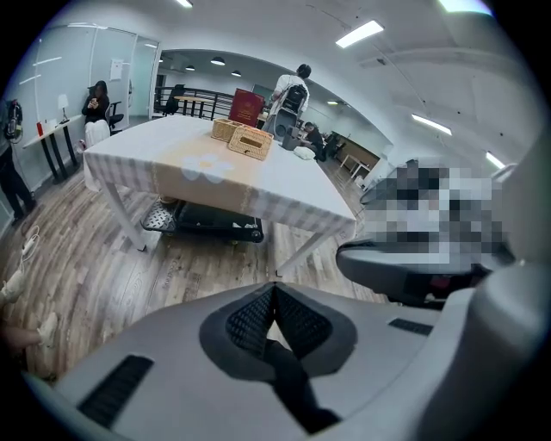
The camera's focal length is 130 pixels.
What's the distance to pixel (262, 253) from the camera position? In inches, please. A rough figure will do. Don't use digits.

forty-one inches

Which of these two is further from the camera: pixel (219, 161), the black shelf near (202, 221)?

the black shelf near (202, 221)

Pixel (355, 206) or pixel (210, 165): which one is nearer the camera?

pixel (210, 165)

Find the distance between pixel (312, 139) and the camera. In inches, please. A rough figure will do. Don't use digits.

one hundred five inches

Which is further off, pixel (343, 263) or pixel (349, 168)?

pixel (349, 168)

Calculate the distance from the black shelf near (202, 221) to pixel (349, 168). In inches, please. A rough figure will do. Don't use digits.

two hundred forty-one inches

